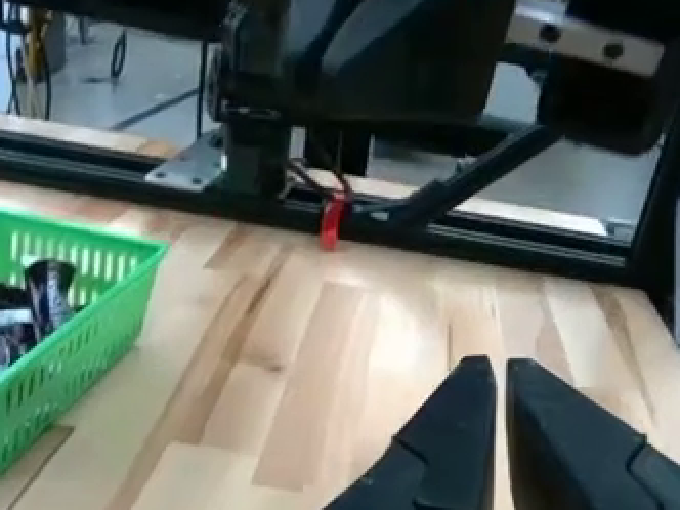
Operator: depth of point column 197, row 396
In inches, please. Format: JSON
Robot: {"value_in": 14.3}
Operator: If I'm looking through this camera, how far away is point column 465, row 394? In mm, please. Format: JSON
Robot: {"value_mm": 87}
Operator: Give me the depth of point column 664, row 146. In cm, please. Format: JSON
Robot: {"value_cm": 52.6}
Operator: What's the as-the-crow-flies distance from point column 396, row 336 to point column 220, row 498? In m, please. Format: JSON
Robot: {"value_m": 0.176}
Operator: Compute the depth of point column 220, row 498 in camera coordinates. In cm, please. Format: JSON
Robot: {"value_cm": 29.9}
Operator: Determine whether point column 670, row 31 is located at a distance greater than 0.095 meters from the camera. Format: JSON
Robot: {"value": true}
